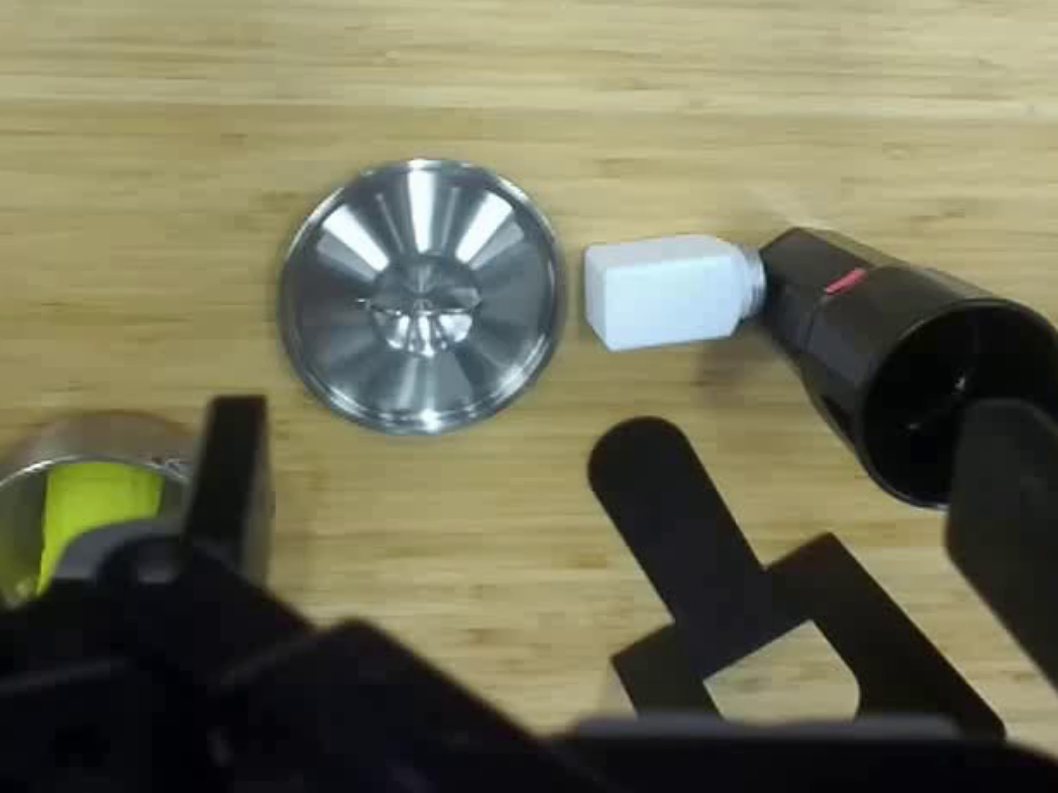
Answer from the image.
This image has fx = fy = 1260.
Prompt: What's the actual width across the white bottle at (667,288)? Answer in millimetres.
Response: 42 mm

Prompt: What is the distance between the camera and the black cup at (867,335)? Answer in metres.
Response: 0.437 m

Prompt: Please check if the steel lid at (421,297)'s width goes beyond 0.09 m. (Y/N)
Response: Y

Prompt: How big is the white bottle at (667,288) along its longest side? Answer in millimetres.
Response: 72 mm

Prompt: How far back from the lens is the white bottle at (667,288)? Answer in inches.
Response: 19.7 in

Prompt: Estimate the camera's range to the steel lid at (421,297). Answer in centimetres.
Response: 51.8 cm

